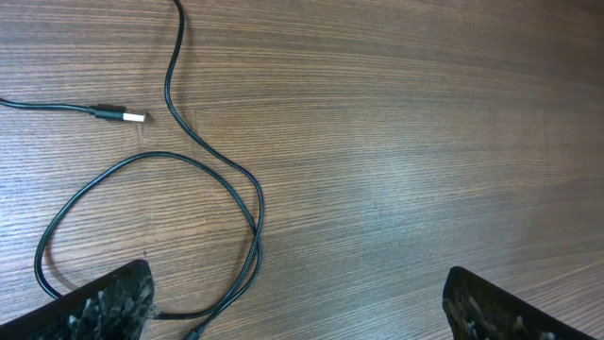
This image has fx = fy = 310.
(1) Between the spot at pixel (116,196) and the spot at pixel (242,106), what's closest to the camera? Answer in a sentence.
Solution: The spot at pixel (116,196) is in front.
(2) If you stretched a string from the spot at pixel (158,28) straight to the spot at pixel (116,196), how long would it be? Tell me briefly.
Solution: Best guess: 12.4 cm.
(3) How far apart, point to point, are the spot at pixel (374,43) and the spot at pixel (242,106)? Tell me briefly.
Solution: About 15.1 cm, straight-line.
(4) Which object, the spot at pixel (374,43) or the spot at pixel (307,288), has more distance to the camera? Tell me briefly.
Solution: The spot at pixel (374,43).
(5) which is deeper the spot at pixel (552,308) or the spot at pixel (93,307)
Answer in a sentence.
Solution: I think the spot at pixel (552,308).
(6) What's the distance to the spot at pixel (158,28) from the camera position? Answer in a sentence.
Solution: I'd estimate 22.2 cm.
